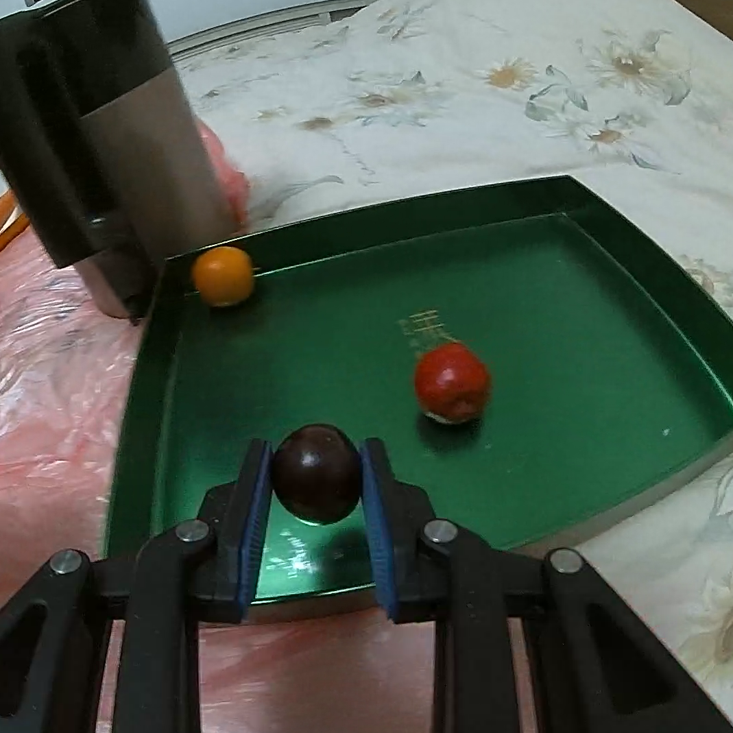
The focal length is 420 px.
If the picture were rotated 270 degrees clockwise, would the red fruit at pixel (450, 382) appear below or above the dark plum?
Above
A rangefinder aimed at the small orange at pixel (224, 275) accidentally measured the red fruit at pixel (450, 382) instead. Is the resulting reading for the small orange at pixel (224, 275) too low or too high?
Too low
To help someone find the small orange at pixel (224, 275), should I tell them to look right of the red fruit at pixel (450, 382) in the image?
No
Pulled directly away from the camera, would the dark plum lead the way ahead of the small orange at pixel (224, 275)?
No
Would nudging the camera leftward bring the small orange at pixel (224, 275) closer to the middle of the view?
Yes
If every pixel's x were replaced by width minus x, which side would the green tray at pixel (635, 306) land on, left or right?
Left
